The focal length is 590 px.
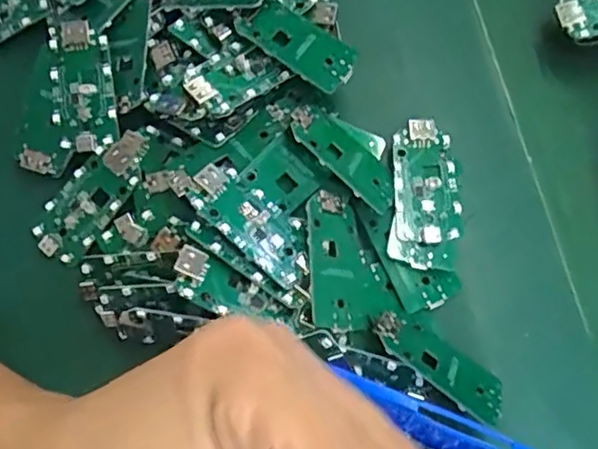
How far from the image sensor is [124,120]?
298 millimetres

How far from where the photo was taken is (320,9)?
1.003 ft

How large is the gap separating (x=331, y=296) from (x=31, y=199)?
0.521 ft

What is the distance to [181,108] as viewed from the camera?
274 mm

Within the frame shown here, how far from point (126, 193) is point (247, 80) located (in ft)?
0.264

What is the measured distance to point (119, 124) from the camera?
0.975 ft

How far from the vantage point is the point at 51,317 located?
0.921 ft

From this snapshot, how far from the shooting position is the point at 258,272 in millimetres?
252

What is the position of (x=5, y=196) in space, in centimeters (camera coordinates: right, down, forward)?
(-14.7, -1.4, 29.6)

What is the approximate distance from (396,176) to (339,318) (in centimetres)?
7.9

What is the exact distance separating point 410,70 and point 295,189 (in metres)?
0.099

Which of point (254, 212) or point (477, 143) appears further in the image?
point (477, 143)

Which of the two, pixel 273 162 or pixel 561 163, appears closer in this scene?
pixel 273 162

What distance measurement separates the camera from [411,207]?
0.940 ft

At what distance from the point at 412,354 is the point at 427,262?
4.8 cm

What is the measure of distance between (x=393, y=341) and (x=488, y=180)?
0.327 feet

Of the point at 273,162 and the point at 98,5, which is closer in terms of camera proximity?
the point at 273,162

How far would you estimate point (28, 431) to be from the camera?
15.8 centimetres

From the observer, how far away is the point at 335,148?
28.1cm

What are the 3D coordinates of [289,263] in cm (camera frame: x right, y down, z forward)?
(-0.4, 1.7, 25.9)

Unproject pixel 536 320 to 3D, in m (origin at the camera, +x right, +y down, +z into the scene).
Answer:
(0.114, 0.046, 0.286)
